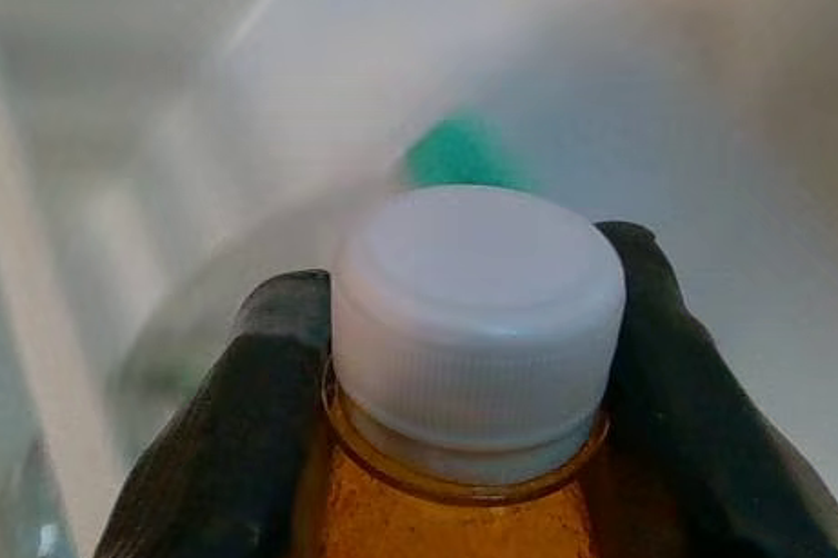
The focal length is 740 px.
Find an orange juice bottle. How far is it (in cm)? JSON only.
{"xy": [480, 293], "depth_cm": 6.4}
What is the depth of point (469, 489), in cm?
6.7
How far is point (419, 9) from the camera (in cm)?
20.3
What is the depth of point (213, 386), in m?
0.07
